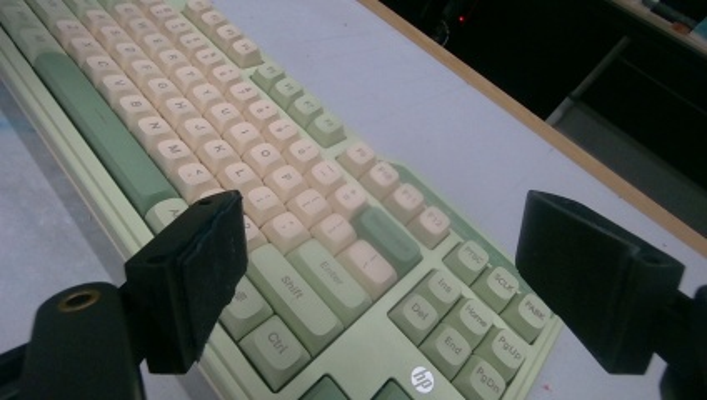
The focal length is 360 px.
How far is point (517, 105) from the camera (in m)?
0.465
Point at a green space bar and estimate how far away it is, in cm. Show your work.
Position in the image: (144, 184)
Edge pixels: (88, 142), (118, 119)
Apparent size = √((118 - 88)² + (142 - 119)²) = 38 px
True size ≈ 1.8 cm
Distance from the camera = focal length × true size / apparent size = 360 × 1.8 / 38 = 17.1 cm
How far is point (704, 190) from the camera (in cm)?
131.2
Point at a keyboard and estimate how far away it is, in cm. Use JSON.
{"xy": [384, 309], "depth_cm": 16.4}
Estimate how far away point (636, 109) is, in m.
1.339
